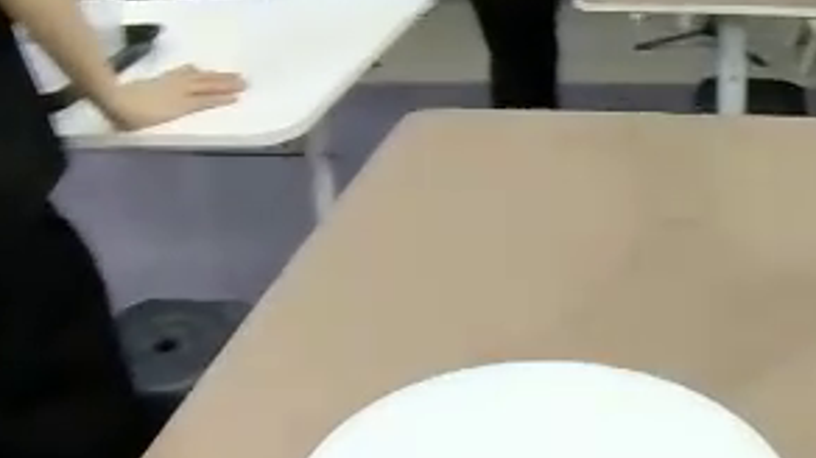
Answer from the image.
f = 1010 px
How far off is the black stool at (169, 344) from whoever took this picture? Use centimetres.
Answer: The black stool at (169, 344) appears at a camera distance of 149.3 centimetres.
